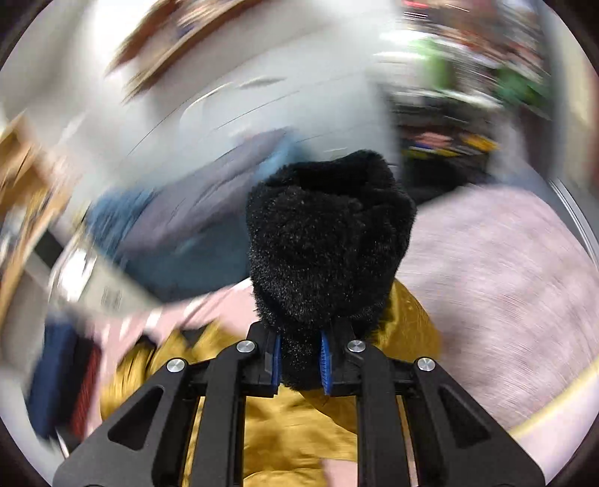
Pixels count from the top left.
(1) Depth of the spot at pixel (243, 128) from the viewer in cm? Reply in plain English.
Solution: Roughly 126 cm from the viewpoint.
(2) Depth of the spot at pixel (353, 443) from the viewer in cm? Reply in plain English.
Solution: Roughly 19 cm from the viewpoint.
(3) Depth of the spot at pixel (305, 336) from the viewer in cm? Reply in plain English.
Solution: Roughly 9 cm from the viewpoint.
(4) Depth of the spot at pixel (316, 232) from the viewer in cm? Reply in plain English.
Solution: Roughly 8 cm from the viewpoint.
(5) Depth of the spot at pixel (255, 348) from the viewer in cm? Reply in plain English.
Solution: Roughly 8 cm from the viewpoint.
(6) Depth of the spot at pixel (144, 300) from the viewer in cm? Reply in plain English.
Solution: Roughly 140 cm from the viewpoint.
